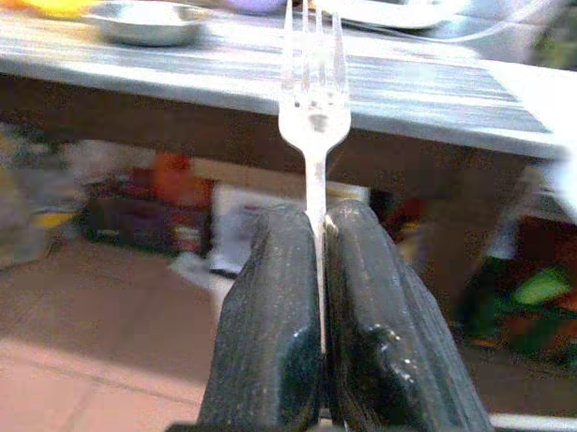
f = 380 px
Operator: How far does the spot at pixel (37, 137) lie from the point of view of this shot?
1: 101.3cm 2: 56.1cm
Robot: 1: 101.3cm
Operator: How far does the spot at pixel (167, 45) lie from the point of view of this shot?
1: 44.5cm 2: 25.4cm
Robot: 1: 44.5cm
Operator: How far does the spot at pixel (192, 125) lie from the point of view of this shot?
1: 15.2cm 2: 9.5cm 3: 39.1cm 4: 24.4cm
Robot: 3: 39.1cm
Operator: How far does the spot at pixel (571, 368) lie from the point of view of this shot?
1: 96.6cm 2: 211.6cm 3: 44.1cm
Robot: 1: 96.6cm
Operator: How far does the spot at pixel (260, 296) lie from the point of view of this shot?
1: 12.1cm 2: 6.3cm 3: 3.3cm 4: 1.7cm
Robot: 2: 6.3cm
